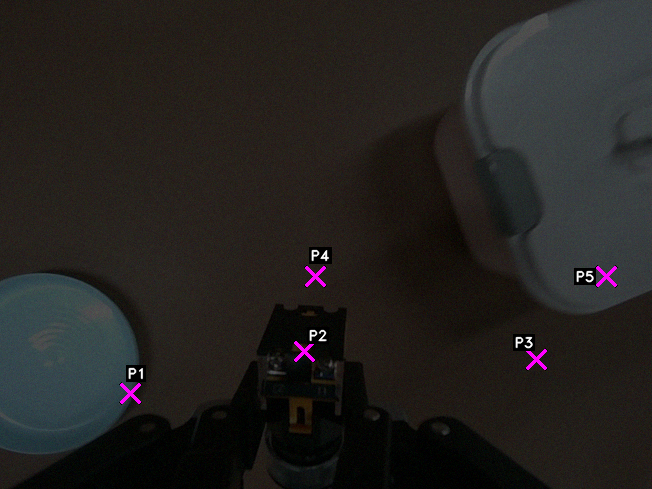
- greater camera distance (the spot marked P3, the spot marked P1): The spot marked P3
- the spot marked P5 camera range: 311 millimetres
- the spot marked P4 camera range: 438 millimetres
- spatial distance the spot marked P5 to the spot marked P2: 292 millimetres
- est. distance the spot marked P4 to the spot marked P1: 226 millimetres
